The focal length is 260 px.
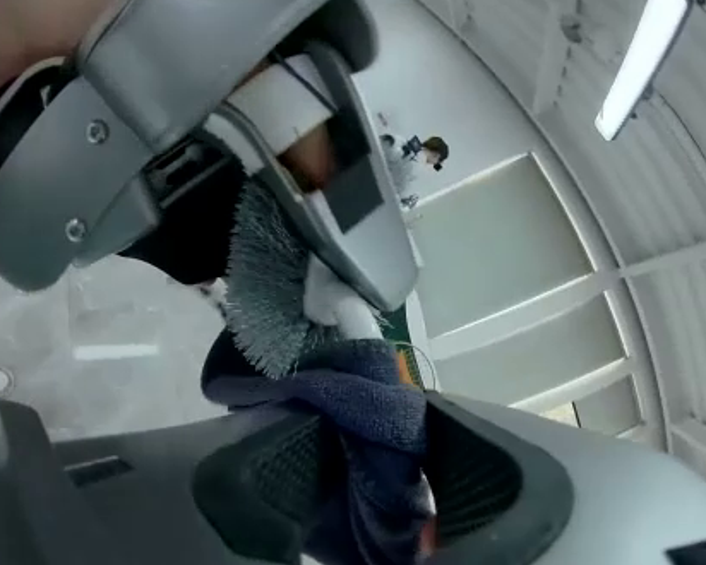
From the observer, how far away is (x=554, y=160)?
208.3 cm

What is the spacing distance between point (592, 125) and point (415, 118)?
1.98 meters

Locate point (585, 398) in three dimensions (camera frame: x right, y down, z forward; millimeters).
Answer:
(2362, 1259, 1964)

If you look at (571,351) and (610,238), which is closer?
(610,238)

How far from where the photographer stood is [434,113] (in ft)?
8.79

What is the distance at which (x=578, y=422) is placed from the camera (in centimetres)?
199.4

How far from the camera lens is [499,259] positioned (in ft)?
8.02

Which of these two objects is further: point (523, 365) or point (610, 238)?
point (523, 365)

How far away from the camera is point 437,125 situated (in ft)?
8.75

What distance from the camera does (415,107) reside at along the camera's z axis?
109.20 inches

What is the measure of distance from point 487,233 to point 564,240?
829mm

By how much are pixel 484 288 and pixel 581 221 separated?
124.8cm

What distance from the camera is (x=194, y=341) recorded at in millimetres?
1068

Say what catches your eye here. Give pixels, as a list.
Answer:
- bristles (266, 279)
- dark blue cloth (362, 451)

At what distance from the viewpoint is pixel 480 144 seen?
2458 mm

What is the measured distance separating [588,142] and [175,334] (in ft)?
10.77

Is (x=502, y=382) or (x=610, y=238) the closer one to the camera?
(x=610, y=238)

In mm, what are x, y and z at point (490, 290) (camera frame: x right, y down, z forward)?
(1439, 94, 2483)
